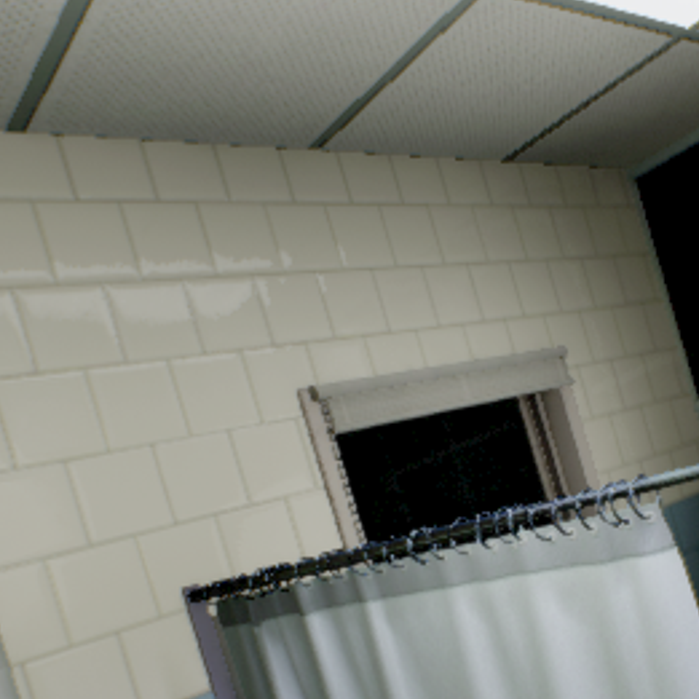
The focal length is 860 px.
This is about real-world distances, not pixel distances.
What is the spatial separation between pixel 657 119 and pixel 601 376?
3.79 feet

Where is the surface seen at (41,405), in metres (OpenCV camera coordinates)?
(-0.83, 0.18, 2.55)

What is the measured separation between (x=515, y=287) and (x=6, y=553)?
228 cm

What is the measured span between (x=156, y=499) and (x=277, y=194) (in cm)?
119

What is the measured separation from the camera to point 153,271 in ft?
9.44

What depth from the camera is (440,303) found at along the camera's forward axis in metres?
3.49

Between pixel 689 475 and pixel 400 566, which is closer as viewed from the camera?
pixel 689 475

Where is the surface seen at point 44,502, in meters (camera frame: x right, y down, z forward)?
(-0.81, 0.44, 2.46)

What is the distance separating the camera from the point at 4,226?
8.80 feet

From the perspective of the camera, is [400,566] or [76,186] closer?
[400,566]

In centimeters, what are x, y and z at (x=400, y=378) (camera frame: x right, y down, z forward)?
(20, 12, 316)

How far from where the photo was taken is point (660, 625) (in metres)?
1.12

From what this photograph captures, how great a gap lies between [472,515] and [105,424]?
5.02 ft

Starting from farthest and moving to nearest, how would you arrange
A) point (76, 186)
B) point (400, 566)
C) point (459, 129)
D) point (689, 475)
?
point (459, 129), point (76, 186), point (400, 566), point (689, 475)

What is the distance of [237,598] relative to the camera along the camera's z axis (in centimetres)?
204

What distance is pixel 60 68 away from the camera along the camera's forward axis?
2519 mm

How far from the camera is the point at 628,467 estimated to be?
12.5 ft

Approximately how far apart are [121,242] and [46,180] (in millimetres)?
250

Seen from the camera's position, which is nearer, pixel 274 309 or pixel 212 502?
pixel 212 502

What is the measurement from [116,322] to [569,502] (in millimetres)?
1839

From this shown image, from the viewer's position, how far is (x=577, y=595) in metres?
1.25

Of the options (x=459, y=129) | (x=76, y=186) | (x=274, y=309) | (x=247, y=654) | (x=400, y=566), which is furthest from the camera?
(x=459, y=129)

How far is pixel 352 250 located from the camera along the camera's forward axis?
3.33m
